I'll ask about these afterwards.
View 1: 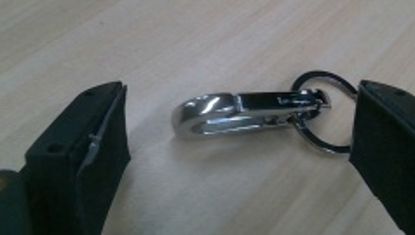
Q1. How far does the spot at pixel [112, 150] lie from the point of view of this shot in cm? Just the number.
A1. 8.4

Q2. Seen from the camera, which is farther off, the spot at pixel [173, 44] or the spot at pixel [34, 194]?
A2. spot at pixel [173, 44]

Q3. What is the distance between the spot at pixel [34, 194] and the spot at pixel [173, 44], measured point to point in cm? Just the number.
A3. 7.9

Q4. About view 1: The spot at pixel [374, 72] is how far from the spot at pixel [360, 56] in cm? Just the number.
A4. 0.8

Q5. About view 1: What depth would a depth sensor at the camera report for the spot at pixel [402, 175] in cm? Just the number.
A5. 7.8

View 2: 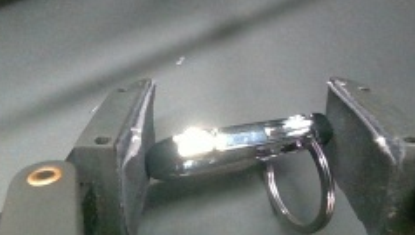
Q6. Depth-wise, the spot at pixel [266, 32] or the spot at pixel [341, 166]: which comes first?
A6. spot at pixel [341, 166]

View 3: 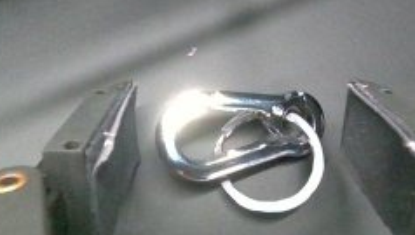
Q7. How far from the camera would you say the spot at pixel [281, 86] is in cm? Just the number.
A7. 12.1

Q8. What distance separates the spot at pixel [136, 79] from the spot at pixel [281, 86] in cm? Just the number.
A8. 4.6

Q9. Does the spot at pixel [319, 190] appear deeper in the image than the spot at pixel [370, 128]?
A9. Yes

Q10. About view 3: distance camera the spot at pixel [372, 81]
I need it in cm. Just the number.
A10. 12.5

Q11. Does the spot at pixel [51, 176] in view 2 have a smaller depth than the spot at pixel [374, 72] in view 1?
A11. Yes

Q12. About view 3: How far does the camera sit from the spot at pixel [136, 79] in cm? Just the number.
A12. 11.6

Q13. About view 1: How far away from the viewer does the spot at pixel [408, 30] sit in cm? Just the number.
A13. 15.1

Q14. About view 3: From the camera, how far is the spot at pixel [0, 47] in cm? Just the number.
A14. 11.5

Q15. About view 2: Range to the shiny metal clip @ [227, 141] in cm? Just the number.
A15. 8.9

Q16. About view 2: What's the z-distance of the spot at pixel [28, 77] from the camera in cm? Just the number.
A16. 12.1

